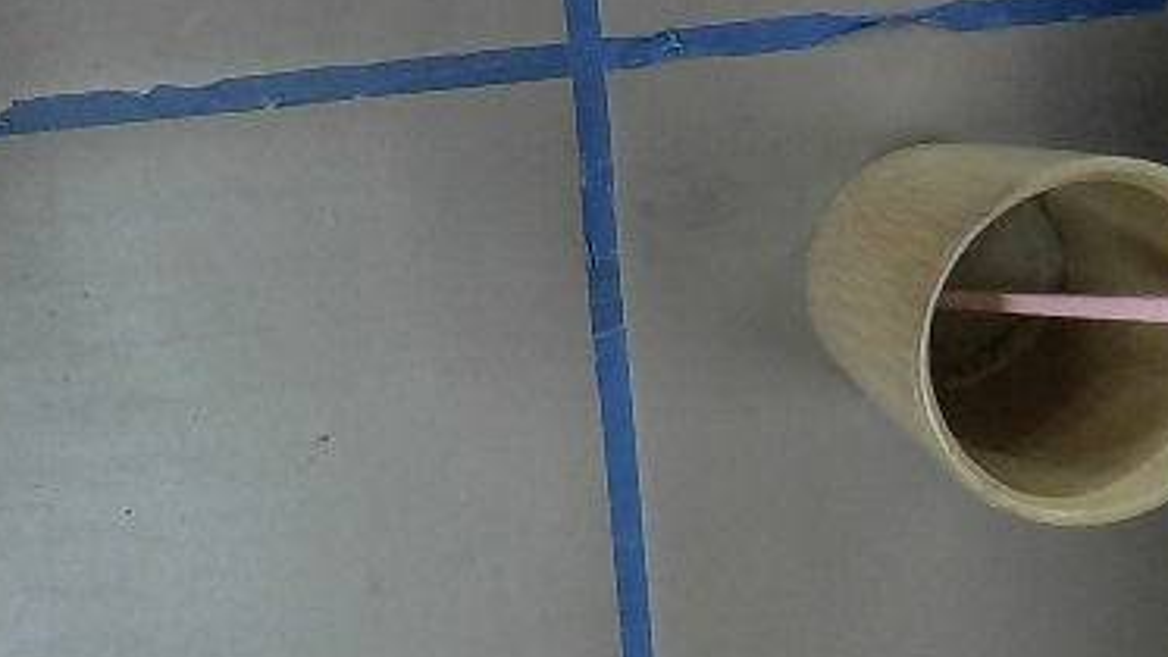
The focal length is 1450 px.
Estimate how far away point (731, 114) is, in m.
0.438
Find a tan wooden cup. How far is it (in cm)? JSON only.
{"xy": [1069, 420], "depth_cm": 38.4}
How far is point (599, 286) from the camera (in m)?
0.449
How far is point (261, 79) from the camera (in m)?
0.436
